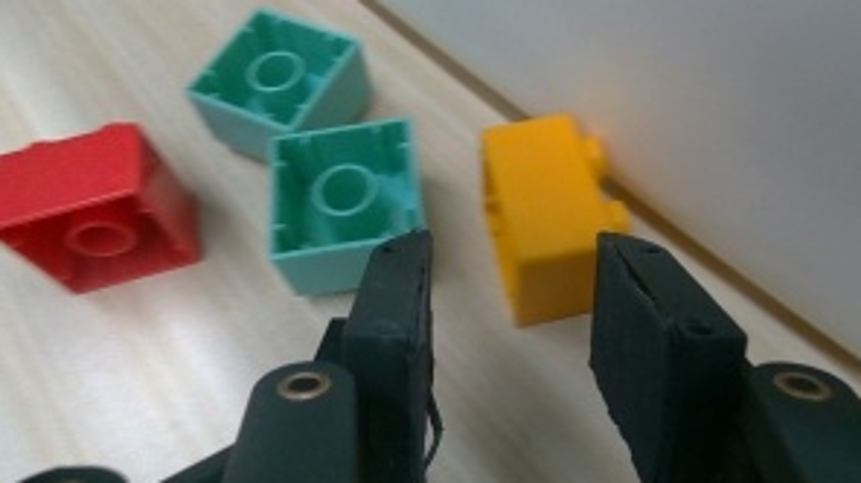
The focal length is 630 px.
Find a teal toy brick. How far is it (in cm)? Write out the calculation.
Pixel: (280, 85)
Edges: (228, 143), (340, 32)
Apparent size = √((340 − 228)² + (143 − 32)²) = 158 px
Physical size ≈ 3.9 cm
Distance = focal length × physical size ÷ apparent size = 630 × 3.9 ÷ 158 = 15.6 cm
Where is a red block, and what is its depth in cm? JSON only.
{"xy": [88, 210], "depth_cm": 13.3}
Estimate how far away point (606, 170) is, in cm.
14.2
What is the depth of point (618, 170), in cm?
13.8
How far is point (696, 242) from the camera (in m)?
0.147
